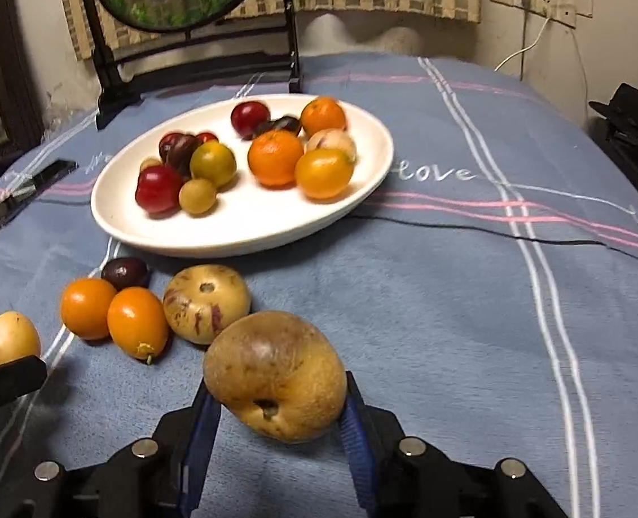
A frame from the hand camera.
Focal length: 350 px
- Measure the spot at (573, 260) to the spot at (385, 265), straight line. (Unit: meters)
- 0.144 metres
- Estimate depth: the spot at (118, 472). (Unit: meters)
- 0.056 metres
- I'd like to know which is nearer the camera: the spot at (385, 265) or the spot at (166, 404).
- the spot at (166, 404)
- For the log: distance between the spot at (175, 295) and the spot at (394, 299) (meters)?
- 0.116 metres
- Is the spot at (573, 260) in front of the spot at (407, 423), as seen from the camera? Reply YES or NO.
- NO
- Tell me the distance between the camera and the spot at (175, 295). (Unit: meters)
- 0.161 metres
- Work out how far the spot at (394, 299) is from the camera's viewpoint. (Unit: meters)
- 0.189 metres
